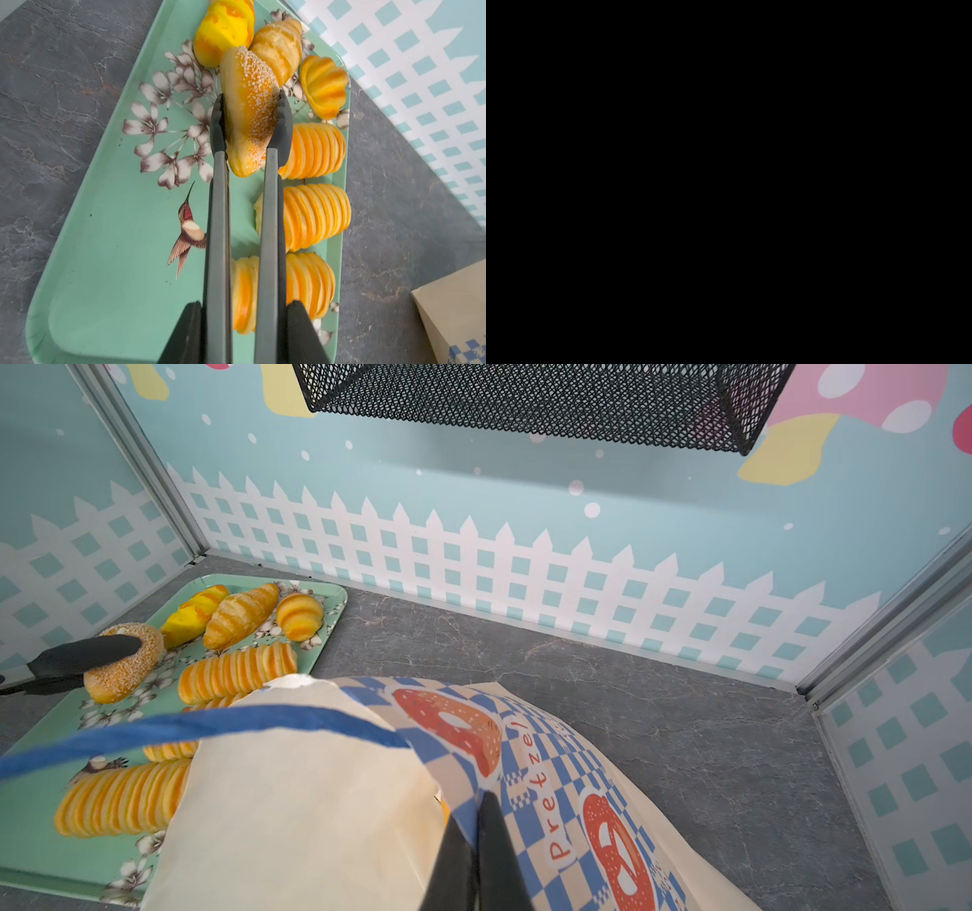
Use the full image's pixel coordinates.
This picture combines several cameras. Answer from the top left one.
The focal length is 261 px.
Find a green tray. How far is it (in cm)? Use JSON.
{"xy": [106, 268], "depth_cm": 21.1}
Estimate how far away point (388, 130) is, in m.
0.531
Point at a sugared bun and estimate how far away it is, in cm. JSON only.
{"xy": [248, 106], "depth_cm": 15.2}
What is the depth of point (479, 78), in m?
0.461
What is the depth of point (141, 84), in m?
0.259
